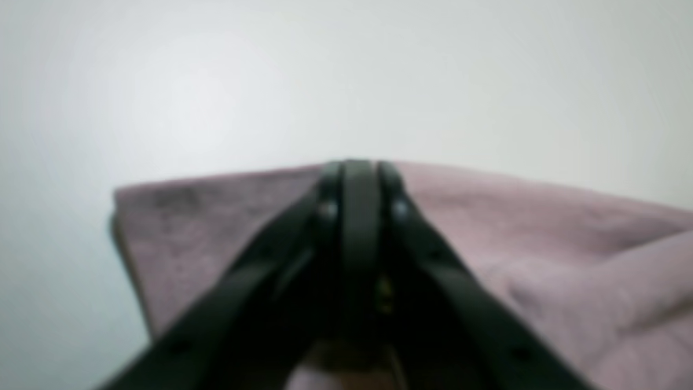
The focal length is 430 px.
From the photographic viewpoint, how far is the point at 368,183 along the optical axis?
0.354 ft

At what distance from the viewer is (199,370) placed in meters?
0.057

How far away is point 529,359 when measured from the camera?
0.196 feet

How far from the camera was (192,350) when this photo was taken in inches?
2.40

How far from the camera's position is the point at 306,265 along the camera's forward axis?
0.090 m

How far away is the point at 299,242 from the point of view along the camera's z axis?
0.298 ft

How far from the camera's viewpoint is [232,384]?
6.3 cm

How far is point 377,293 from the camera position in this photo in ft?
0.328
